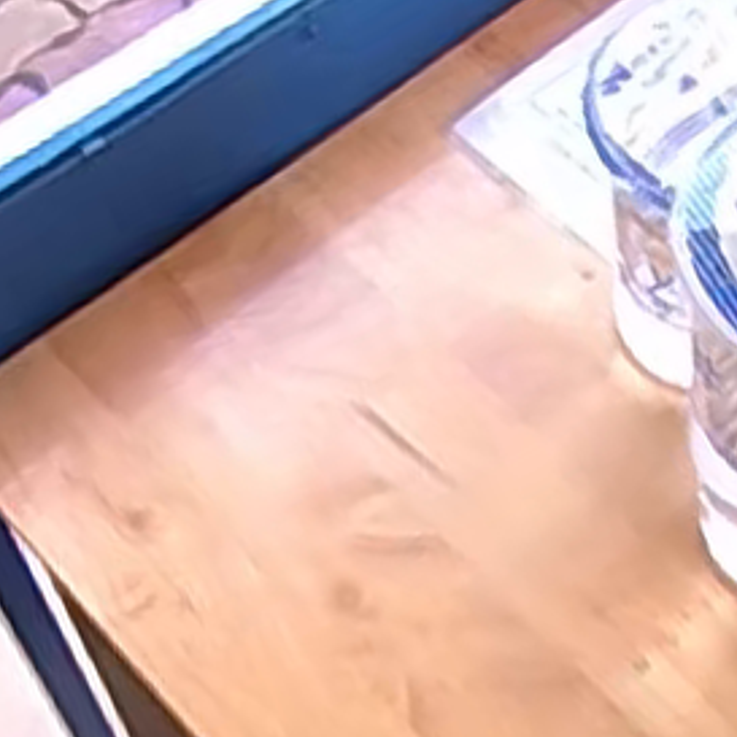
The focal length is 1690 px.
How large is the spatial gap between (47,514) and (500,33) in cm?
30.6

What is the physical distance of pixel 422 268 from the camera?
28.56 inches

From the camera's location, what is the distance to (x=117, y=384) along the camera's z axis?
717 millimetres

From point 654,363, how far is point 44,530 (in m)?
0.253

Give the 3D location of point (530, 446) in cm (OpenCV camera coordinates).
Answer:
(6.5, 3.1, 67.8)

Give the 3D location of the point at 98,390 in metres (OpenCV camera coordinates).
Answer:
(-0.111, 0.008, 0.717)

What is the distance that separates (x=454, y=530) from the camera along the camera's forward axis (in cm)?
66.1

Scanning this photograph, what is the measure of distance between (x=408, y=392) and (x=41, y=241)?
16.0 cm

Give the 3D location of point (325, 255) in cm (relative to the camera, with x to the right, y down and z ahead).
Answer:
(-1.9, -4.9, 73.6)

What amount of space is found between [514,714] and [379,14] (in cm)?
31.2

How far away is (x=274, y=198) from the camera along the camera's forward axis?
2.482 ft

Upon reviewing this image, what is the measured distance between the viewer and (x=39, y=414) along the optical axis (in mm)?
711

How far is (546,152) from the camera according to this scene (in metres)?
0.786

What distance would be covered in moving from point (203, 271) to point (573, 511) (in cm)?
20.0

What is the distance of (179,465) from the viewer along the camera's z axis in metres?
0.690

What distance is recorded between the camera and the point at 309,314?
71.9 cm

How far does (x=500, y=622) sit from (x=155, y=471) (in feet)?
0.505

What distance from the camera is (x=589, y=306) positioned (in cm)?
71.2
